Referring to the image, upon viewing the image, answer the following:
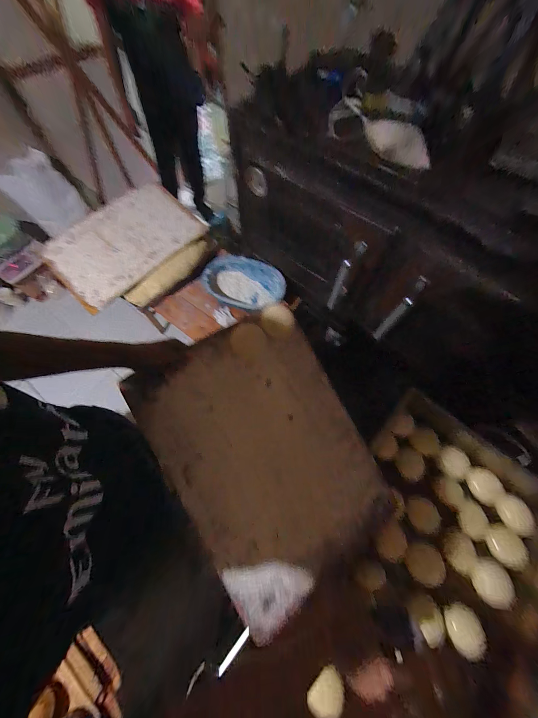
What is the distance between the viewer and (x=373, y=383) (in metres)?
0.943

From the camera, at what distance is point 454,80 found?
0.527 metres

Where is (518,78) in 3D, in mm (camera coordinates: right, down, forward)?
(571, -642, 543)

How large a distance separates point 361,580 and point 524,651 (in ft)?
1.172

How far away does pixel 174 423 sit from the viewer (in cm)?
51.0

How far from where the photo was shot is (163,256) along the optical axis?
102.9 cm

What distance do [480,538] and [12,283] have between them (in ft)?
8.764

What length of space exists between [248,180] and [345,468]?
2.951 feet

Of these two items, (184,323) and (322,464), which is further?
(184,323)

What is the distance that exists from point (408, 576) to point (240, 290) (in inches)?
42.56

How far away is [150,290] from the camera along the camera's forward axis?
1.014 m

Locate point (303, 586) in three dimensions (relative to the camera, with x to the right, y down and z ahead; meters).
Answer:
(0.074, 0.482, 0.502)

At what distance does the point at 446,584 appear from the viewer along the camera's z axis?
585 mm

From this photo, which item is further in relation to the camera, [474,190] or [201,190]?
[201,190]

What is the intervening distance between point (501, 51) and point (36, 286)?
7.758ft

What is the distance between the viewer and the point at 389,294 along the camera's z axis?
0.806m

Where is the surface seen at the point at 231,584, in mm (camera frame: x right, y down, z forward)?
(-74, 448, 470)

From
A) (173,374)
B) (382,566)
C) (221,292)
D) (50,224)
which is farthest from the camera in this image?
(50,224)

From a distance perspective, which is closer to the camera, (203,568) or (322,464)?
(322,464)

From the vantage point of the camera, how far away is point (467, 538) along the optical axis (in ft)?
2.053

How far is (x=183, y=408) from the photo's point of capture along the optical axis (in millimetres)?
521

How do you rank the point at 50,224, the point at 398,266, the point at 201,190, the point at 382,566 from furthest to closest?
the point at 201,190 → the point at 50,224 → the point at 398,266 → the point at 382,566

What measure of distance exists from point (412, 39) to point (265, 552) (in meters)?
1.354
